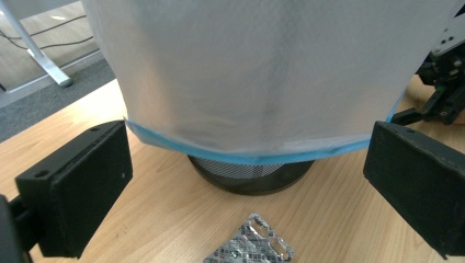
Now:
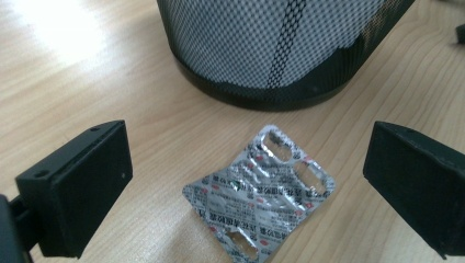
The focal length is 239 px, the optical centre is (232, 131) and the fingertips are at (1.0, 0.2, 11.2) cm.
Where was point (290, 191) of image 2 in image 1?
[268, 256]
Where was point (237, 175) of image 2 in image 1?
[236, 246]
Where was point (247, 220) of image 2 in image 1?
out of view
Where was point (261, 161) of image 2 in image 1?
[249, 236]
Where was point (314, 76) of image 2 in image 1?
[287, 166]
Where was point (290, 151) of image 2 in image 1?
[266, 231]
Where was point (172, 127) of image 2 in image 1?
[191, 212]
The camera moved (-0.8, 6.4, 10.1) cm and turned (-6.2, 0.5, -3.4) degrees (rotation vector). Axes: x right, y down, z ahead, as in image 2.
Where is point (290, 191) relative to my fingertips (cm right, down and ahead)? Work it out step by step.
Same point in image 1: (268, 256)
Lens distortion: small, but there's too little parallax to triangulate reliably
Depth ~ 14.6 cm
Right of the camera = (x - centre x) * depth / focal length = (290 - 232) * 14.6 / 239 = 3.5 cm
Down from the camera = (y - centre y) * depth / focal length = (191 - 131) * 14.6 / 239 = 3.7 cm
From the fingertips = (right, down, depth) - fingertips = (3.5, 3.7, 14.6) - (1.0, 0.2, 11.2) = (2.5, 3.5, 3.4) cm
If I closed now, would that point be between the fingertips? no
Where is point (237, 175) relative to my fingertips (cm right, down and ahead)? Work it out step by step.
Same point in image 1: (236, 246)
Lens distortion: small
Without the rotation = (236, 246) rotated by (6.2, -0.5, 3.4) degrees = (228, 216)
Shift in y = 216 - 175 = 41 px
Pixels from centre = 216 - 131 = 85 px
Depth = (focal length * move down - pixels from centre * move ahead) / shift = (239 * 6.4 - 85 * 10.1) / 41 = (1529.6 - 858.5) / 41 = 671.1 / 41 = 16.4 cm
Right of the camera = (x - centre x) * depth / focal length = (237 - 232) * 16.4 / 239 = 0.3 cm
Down from the camera = (y - centre y) * depth / focal length = (175 - 131) * 16.4 / 239 = 3.0 cm
From the fingertips = (right, down, depth) - fingertips = (0.3, 3.0, 16.4) - (1.0, 0.2, 11.2) = (-0.7, 2.8, 5.2) cm
If I closed now, would that point be between the fingertips? no
